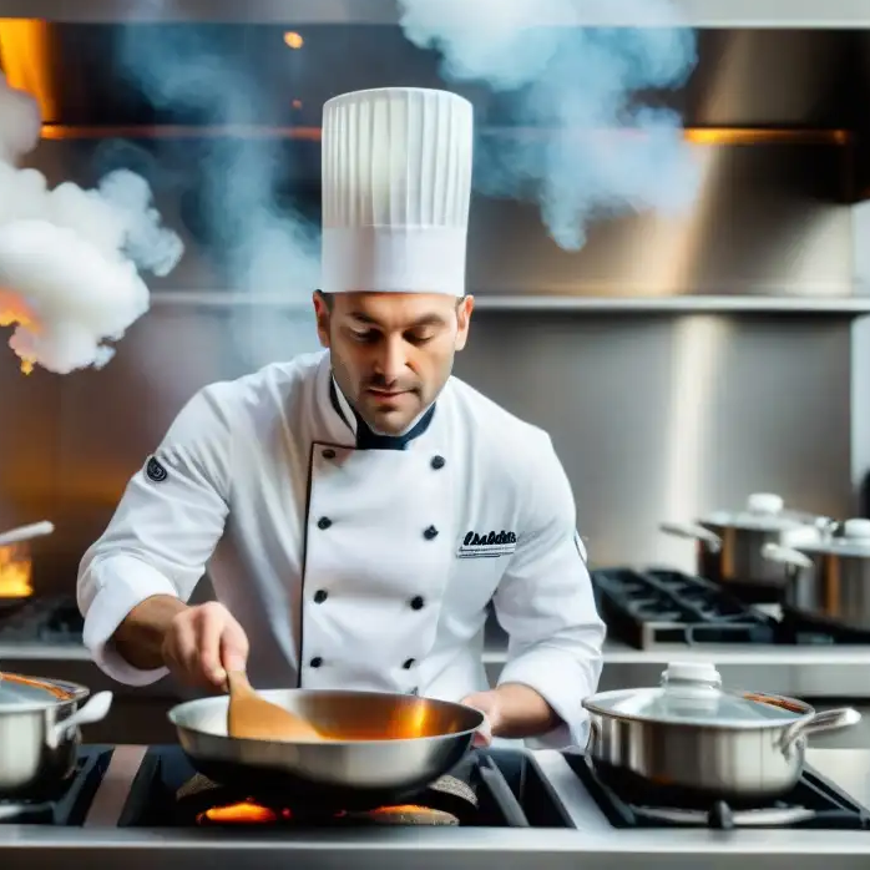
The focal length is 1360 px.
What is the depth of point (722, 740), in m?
1.37
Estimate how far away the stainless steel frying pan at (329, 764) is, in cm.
130.7
